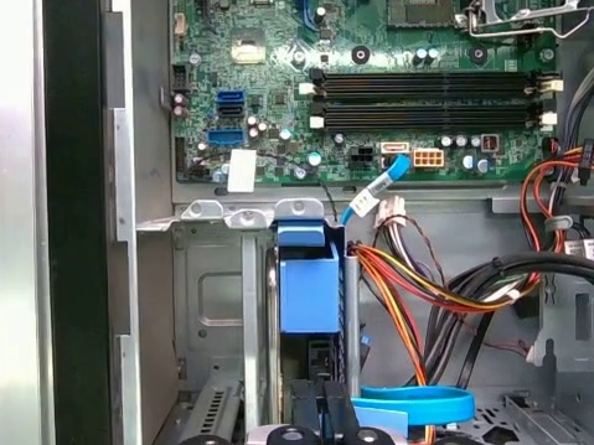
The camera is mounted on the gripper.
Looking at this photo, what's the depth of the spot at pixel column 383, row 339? Approx. 33.6 cm.
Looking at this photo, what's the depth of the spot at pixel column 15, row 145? Approx. 33.1 cm.
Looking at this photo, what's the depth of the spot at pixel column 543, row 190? Approx. 32.0 cm.
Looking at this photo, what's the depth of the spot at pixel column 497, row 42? Approx. 31.4 cm.
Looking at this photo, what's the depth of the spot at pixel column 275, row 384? Approx. 18.4 cm.
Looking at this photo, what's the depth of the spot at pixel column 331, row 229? Approx. 18.0 cm.
